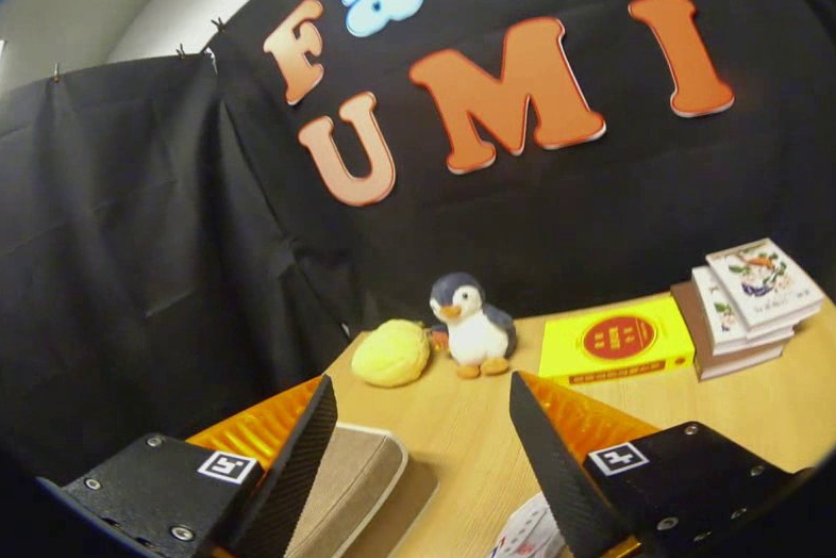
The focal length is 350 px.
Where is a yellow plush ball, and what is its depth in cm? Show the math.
Position in the image: (391, 353)
Edges: (353, 354), (432, 354)
Apparent size = 432 - 353 = 79 px
Real size ~ 15.6 cm
Distance = focal length * real size / apparent size = 350 * 15.6 / 79 = 69.1 cm
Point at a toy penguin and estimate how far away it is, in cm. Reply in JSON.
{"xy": [473, 325], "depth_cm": 60.9}
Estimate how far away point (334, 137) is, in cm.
91.3
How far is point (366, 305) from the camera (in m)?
1.15
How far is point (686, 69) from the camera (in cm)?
44.6
